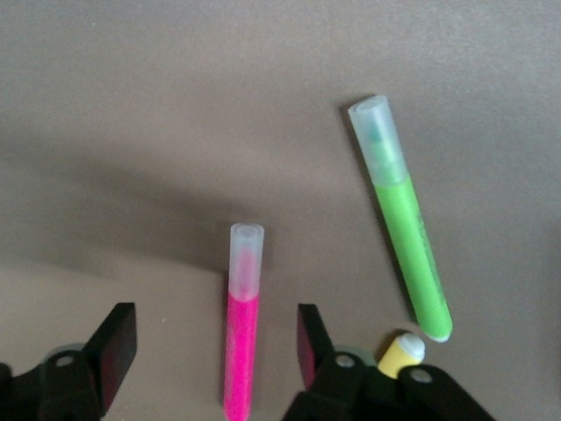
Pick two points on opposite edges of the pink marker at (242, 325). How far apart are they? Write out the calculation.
Physical size ≈ 1.6 cm
Endpoints: (226, 324), (256, 326)
Size in pixels = √((256 − 226)² + (326 − 324)²) = 30 px
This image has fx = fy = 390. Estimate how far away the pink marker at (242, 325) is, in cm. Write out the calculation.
Distance from the camera = focal length × physical size / size in pixels = 390 × 1.6 / 30 = 20.8 cm
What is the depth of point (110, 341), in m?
0.128
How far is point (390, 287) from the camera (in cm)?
20.0
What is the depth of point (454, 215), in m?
0.181
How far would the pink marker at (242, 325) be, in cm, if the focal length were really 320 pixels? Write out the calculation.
Distance from the camera = focal length × physical size / size in pixels = 320 × 1.6 / 30 = 17.1 cm
